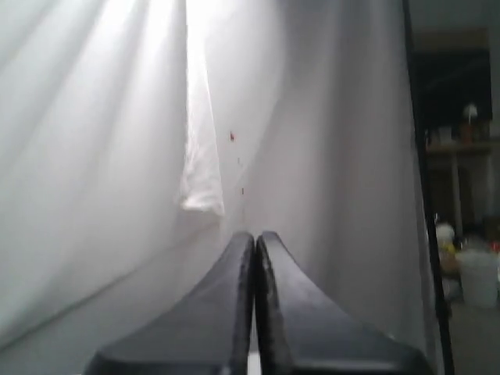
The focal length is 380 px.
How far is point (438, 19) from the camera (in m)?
3.05
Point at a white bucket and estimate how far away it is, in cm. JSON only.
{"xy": [478, 266], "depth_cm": 265.0}
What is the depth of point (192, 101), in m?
0.94
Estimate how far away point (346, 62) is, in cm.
102.7
